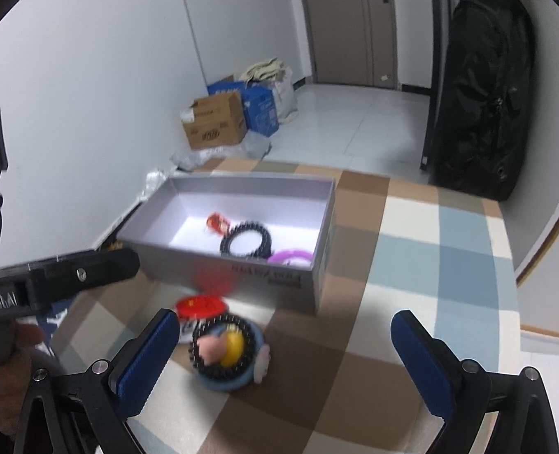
What depth does the camera see the spot at pixel [277, 280] at (inches)?
6.4
What's the as-the-crow-flies distance from the spot at pixel [108, 96] to the spot at pixel [277, 74] (inches)?
36.5
The spot at pixel [108, 96] — depth (inches)?
29.4
Tell me if the spot at pixel [273, 130] is beyond 40 inches from the camera.
Yep
How far back from the lens is the spot at pixel [159, 258] (inches)?
7.7
How far does the spot at pixel [277, 74] lie from the point of view of this shot (inches)?
50.5
How far from the camera would you say the spot at pixel [385, 39] is (inches)?
64.1
So how far is the spot at pixel [385, 39] from the spot at pixel [273, 130] (inches)?
57.1
